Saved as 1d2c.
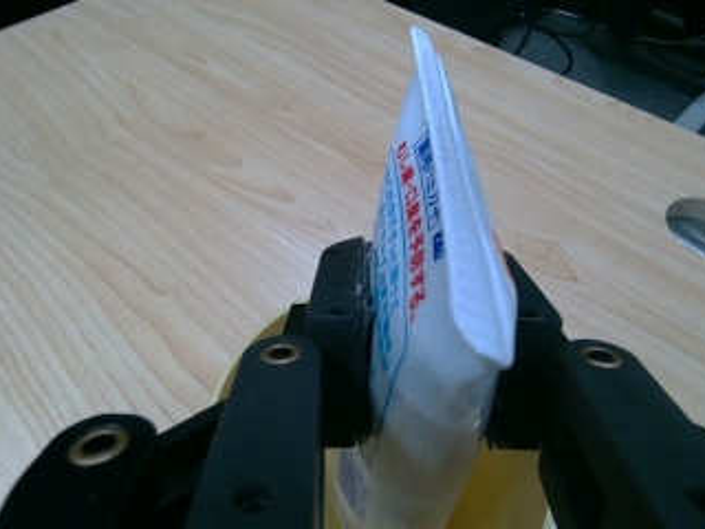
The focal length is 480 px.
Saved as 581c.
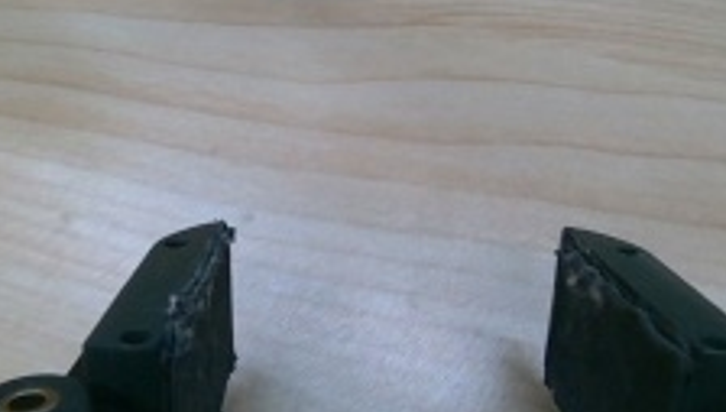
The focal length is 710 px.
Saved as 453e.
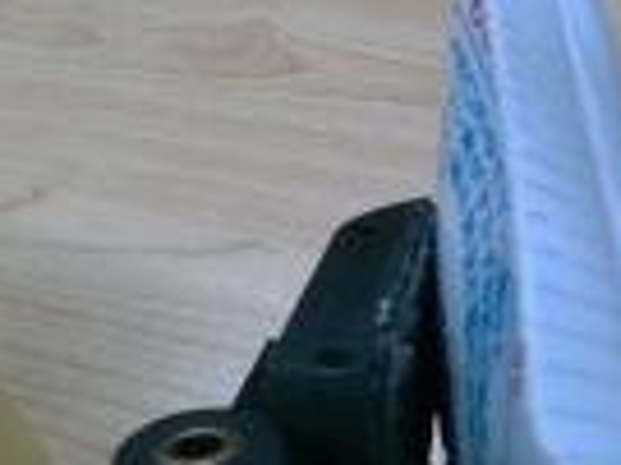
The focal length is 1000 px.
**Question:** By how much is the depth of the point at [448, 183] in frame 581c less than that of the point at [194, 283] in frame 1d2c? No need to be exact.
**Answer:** 132 millimetres.

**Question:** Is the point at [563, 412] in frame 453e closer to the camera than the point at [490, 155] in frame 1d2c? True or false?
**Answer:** True.

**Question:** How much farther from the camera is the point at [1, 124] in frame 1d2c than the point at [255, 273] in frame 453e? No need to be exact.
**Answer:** 104 millimetres.

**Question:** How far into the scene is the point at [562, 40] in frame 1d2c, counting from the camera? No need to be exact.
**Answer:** 1532 millimetres.

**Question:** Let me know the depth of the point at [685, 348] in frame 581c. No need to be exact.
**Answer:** 70 millimetres.

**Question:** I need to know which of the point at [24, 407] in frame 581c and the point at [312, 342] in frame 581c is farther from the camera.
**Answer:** The point at [312, 342] in frame 581c.

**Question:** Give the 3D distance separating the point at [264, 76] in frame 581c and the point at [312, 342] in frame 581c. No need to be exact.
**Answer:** 60 millimetres.

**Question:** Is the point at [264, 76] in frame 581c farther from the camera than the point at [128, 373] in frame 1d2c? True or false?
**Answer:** False.

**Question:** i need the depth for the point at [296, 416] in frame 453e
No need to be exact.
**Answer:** 76 millimetres.

